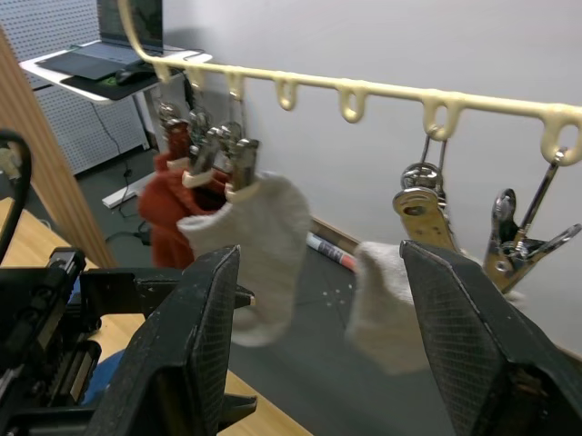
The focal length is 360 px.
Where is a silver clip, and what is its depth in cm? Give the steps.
Position in the image: (423, 213)
Opposite edges: (394, 199), (443, 193)
Size in pixels = sqrt((443 - 394)**2 + (199 - 193)**2) = 49 px
Real size ~ 2.6 cm
Distance from the camera = focal length * real size / size in pixels = 360 * 2.6 / 49 = 19.1 cm
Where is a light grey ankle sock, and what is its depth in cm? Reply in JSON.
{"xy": [265, 220], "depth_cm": 27.1}
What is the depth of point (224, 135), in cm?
24.0
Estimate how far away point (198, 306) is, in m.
0.070
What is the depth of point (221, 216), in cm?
25.1
